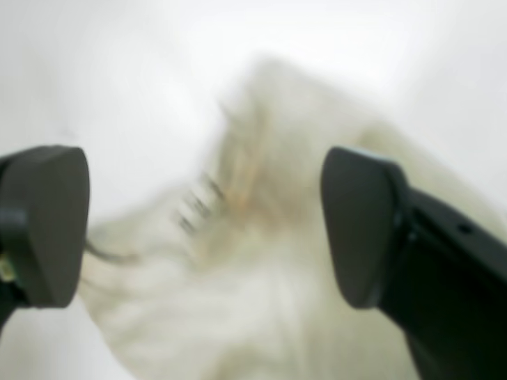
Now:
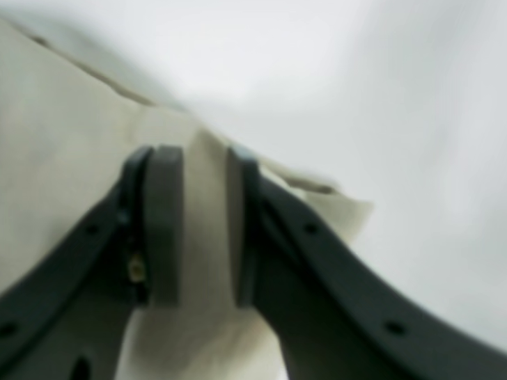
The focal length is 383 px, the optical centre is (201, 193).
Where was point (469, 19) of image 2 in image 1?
out of view
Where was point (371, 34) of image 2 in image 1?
out of view
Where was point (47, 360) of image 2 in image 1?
on the gripper
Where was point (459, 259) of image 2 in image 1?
out of view
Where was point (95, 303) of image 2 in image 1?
on the gripper
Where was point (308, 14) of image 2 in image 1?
out of view
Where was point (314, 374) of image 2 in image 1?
on the gripper
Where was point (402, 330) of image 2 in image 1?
on the gripper
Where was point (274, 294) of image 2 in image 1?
on the gripper
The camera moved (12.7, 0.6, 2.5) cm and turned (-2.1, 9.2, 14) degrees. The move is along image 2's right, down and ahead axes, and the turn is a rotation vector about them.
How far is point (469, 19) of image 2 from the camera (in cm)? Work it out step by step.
Same point in image 1: out of view, so can't triangulate
Estimated depth ≈ 15.7 cm
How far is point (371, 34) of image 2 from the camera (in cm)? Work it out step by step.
Same point in image 1: out of view, so can't triangulate
Estimated depth ≈ 16.5 cm
